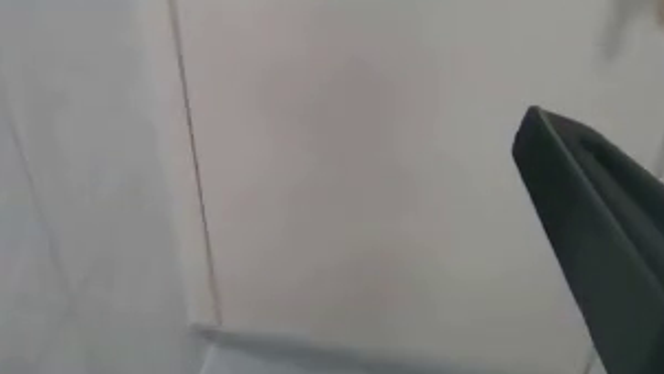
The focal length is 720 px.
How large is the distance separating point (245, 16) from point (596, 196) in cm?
47.2

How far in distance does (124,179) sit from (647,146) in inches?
16.05

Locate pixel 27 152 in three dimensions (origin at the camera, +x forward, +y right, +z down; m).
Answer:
(0.444, -0.200, -0.022)

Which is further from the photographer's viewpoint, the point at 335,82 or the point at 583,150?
the point at 335,82

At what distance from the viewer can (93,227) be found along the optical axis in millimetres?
551

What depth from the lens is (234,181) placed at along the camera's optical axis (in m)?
0.660

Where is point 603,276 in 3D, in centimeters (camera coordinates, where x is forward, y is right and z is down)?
(11.3, 3.9, 1.3)

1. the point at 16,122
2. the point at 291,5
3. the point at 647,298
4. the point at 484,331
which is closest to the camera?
the point at 647,298

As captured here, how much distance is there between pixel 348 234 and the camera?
678 mm

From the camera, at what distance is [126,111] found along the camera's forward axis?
0.579 meters

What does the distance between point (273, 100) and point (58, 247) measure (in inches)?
8.43

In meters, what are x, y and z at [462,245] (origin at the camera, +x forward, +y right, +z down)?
(0.665, 0.111, 0.051)

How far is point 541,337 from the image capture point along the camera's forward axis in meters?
0.723

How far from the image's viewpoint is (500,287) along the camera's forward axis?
689 millimetres

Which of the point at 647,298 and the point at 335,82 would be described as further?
the point at 335,82

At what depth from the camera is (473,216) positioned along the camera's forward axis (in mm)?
643

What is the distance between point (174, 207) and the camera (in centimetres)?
70.4

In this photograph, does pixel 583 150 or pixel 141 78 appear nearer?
pixel 583 150

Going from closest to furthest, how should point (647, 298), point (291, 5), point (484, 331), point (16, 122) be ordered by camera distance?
point (647, 298) → point (16, 122) → point (291, 5) → point (484, 331)

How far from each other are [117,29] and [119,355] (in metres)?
0.295

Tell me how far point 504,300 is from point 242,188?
26.3 centimetres

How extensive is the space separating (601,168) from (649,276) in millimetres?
24

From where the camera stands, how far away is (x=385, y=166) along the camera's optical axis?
2.044 feet
